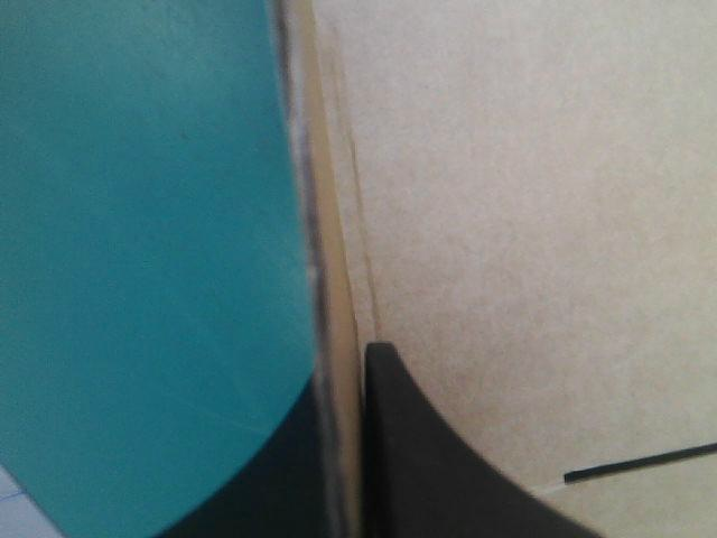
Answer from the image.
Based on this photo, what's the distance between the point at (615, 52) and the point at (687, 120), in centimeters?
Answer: Roughly 3.3cm.
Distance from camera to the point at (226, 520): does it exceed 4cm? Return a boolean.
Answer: True
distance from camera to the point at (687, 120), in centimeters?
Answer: About 18.7cm from the camera.
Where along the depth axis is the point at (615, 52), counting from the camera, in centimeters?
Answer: Approximately 18.7cm.
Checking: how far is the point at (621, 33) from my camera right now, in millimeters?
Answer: 185mm from the camera.
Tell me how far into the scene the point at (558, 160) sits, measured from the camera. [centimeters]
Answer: It's about 20.1cm away.
